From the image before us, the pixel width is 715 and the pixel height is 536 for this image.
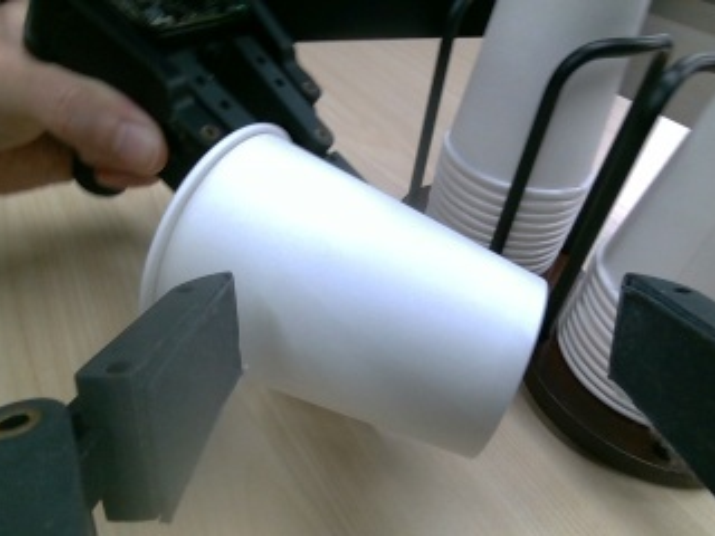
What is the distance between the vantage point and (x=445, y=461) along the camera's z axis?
176 millimetres

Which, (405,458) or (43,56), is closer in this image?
(43,56)

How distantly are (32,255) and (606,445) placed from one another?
26.2 cm

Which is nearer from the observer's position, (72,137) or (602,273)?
(72,137)

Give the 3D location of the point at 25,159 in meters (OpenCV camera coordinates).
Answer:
(-0.119, -0.039, 0.181)

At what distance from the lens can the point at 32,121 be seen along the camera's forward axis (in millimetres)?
151

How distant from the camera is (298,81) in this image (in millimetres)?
180

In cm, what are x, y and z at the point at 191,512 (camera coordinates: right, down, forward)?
(-5.2, 7.7, 15.5)

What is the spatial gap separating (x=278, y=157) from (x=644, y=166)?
0.379 m

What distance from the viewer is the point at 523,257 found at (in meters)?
0.229

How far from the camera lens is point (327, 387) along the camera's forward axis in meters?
0.126

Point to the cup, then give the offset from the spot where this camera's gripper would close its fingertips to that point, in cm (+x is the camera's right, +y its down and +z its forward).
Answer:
[347, 291], offset (-1.7, -0.1, 0.6)

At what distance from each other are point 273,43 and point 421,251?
10.7 cm

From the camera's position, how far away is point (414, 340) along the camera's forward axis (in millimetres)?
117

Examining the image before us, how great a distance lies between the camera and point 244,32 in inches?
6.92

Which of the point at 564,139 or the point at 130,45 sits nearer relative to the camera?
the point at 130,45

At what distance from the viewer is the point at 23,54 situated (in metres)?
0.145

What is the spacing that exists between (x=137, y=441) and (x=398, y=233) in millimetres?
79
